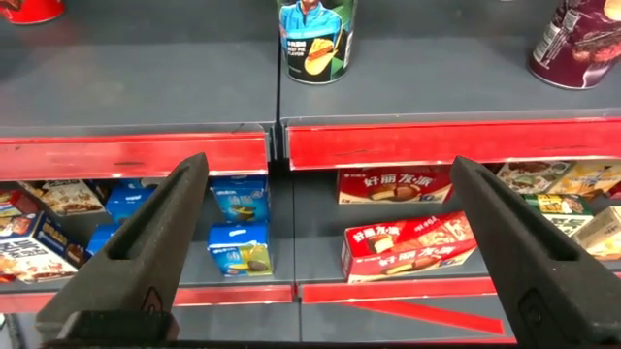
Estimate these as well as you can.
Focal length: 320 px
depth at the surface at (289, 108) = 300 millimeters
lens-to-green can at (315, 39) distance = 287 millimeters
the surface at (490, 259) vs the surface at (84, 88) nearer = The surface at (490, 259)
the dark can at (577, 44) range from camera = 290 millimeters
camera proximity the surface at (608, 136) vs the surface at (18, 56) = The surface at (608, 136)
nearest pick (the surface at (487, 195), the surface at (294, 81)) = The surface at (487, 195)
